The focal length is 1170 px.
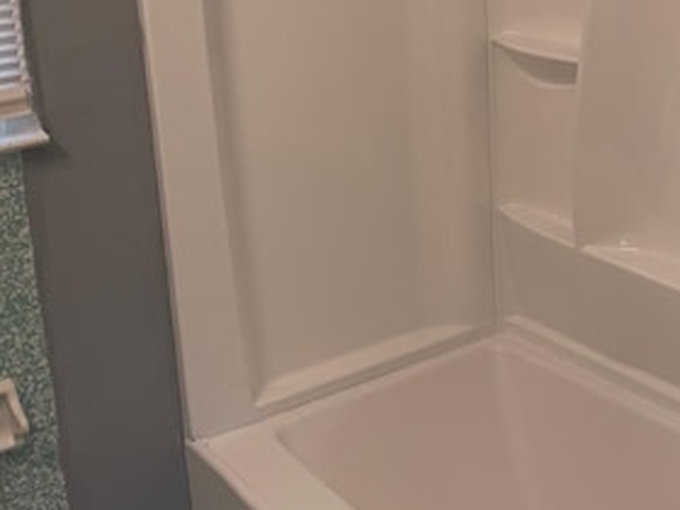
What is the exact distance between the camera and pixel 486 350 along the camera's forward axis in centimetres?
249

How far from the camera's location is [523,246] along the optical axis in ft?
8.00

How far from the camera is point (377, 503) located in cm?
232

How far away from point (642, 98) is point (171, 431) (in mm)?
1074

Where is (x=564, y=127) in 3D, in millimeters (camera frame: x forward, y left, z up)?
(2282, -442, 251)

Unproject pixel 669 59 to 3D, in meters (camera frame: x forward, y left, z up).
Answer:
(2.06, -0.59, 0.35)

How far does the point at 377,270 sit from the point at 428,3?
545 millimetres

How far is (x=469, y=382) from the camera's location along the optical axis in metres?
2.45

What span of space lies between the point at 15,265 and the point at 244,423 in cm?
55

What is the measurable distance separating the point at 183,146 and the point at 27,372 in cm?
47

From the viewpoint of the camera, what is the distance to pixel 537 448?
243cm

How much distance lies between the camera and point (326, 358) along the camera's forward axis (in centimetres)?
236

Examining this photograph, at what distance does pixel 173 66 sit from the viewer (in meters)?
1.99

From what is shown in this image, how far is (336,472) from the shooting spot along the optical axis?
2279 mm

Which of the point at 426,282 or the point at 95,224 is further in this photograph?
the point at 426,282

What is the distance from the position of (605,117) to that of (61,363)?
108cm

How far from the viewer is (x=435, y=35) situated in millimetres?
2299

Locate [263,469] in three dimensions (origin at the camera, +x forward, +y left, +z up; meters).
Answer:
(2.11, 0.14, -0.38)

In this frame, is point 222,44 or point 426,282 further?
point 426,282

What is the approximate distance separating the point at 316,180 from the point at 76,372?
566 mm
